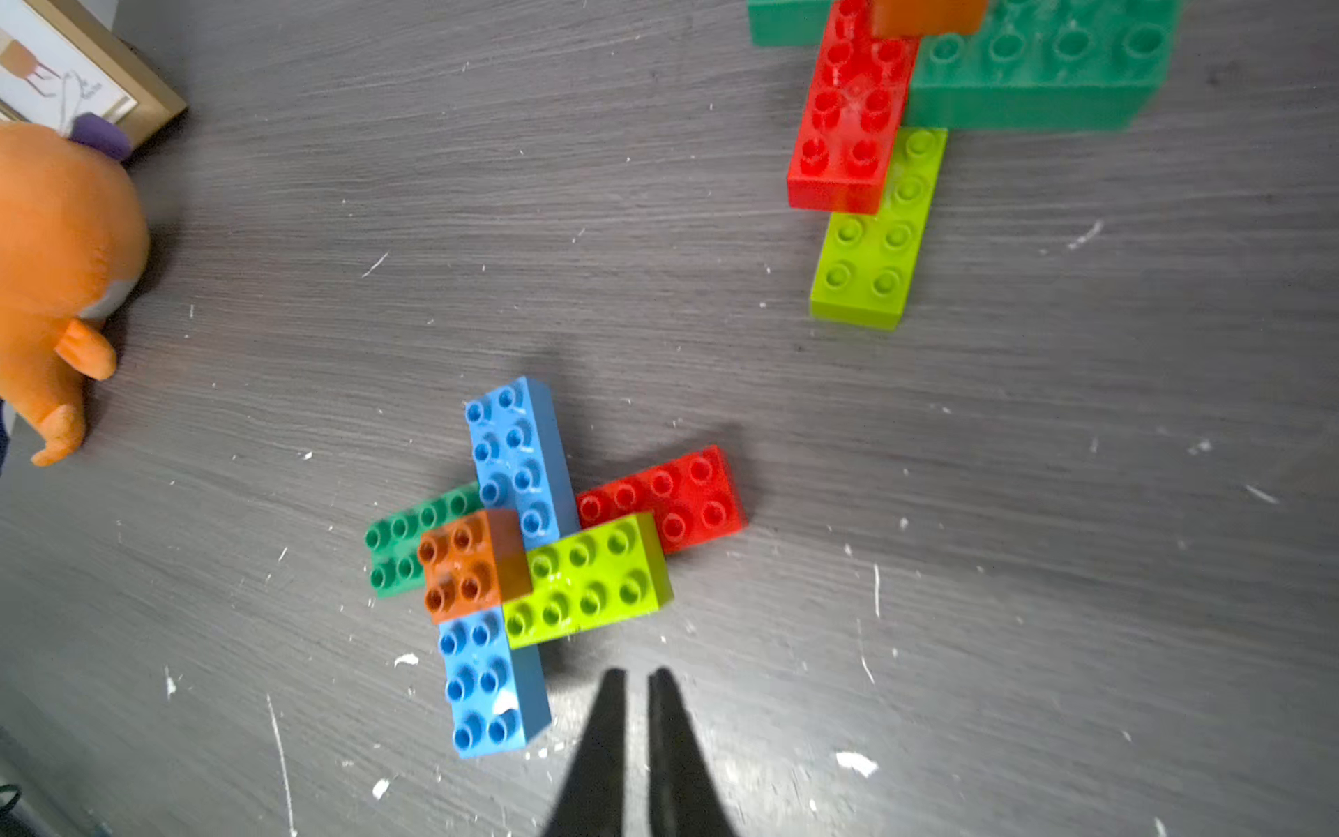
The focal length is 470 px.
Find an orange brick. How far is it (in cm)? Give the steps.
Position in the image: (471, 553)
Edges: (424, 577), (523, 548)
Apparent size = √((523 − 424)² + (577 − 548)²) = 103 px
Physical size ≈ 3.9 cm
Distance = focal length × physical size ÷ apparent size = 470 × 3.9 ÷ 103 = 17.8 cm
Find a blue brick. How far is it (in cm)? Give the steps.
Position in the image: (513, 425)
Edges: (501, 387), (539, 546)
Apparent size = √((539 − 501)² + (546 − 387)²) = 163 px
Physical size ≈ 6.3 cm
Distance = focal length × physical size ÷ apparent size = 470 × 6.3 ÷ 163 = 18.2 cm
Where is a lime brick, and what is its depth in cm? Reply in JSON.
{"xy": [872, 245], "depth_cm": 16.8}
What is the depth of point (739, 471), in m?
0.194
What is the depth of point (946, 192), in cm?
18.0
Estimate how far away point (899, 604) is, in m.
0.168
